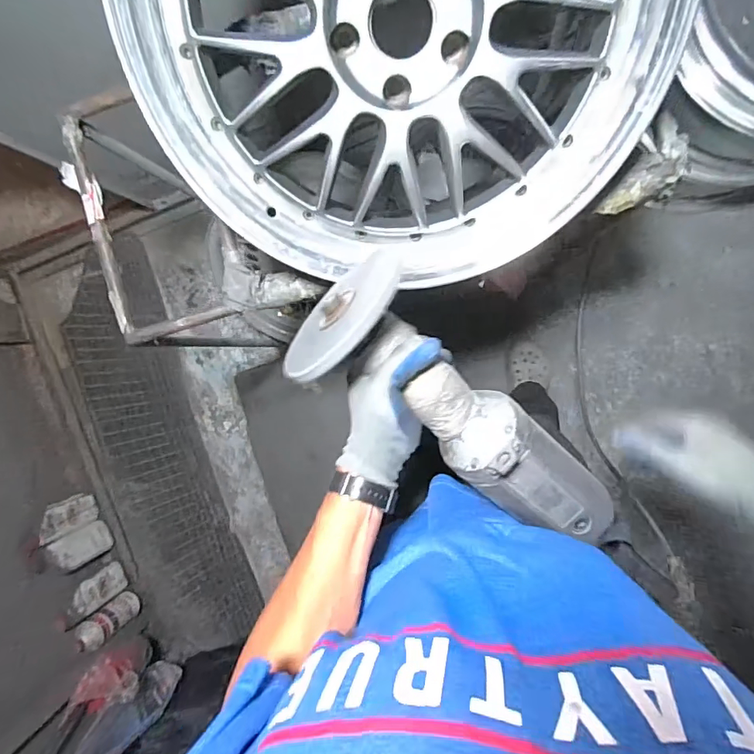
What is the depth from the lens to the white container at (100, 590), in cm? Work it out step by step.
Edges: (64, 618), (125, 574)
Physical span across the line of sight ~ 21.9 cm
Span in the image = sqrt((125 - 64)**2 + (618 - 574)**2) = 75 px
Focal length ~ 480 px
Distance = focal length * physical span / span in the image = 480 * 21.9 / 75 = 140.2 cm
